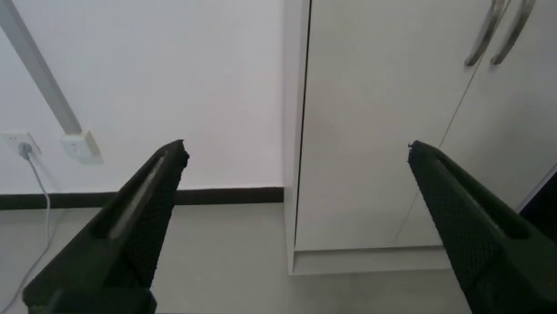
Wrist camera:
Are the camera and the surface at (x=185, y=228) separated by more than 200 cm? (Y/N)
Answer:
N
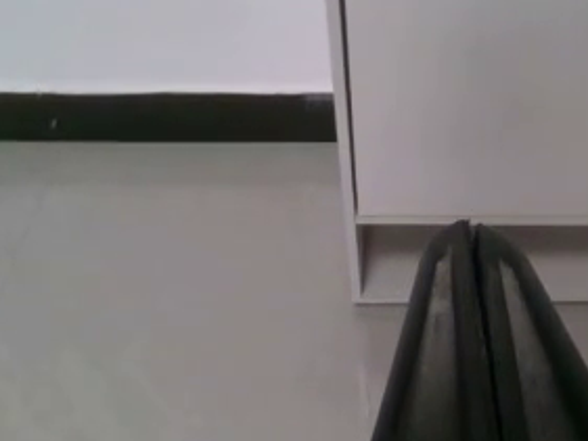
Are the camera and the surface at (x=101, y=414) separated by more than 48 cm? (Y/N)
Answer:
Y
